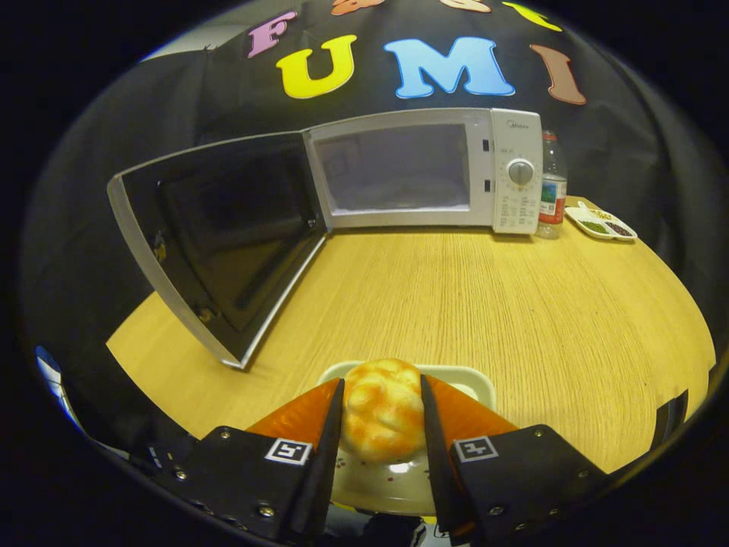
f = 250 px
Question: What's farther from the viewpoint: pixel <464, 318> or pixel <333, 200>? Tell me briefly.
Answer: Looks like pixel <333, 200>.

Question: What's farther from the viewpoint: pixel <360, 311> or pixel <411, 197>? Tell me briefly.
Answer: Looks like pixel <411, 197>.

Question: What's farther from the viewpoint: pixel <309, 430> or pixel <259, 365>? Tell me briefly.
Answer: Looks like pixel <259, 365>.

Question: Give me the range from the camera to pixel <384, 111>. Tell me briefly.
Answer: Estimated at 59.4 cm.

